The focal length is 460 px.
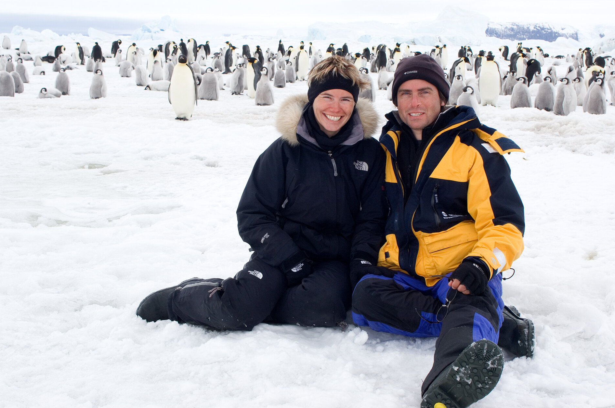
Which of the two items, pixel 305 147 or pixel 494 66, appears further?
pixel 494 66

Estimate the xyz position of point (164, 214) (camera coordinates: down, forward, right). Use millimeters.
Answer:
(71, 3052, -957)

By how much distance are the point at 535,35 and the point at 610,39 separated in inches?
2108

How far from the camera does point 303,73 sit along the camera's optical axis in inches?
635

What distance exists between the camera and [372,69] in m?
16.8

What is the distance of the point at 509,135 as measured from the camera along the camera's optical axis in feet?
19.0

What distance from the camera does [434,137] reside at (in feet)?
5.53

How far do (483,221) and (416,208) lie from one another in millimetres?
242

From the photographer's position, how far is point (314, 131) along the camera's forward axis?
186 centimetres

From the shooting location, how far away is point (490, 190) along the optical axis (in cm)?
157

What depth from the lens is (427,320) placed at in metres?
1.56

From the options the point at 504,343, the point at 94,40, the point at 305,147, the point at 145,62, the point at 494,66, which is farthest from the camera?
the point at 94,40

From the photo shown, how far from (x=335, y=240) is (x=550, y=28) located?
80.4 m

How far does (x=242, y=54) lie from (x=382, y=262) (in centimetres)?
2099

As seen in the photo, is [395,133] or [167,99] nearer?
[395,133]

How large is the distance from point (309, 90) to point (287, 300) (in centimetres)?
87

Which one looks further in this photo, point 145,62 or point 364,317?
point 145,62

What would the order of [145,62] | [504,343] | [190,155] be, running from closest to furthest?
[504,343]
[190,155]
[145,62]

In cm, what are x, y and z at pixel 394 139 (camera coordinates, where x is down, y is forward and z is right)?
(-26, 185, 35)

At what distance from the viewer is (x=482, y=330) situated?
1318 millimetres

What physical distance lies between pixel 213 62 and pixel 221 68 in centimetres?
240

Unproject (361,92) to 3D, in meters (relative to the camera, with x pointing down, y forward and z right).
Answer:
(-0.50, 2.05, 0.24)

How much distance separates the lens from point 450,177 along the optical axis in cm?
164
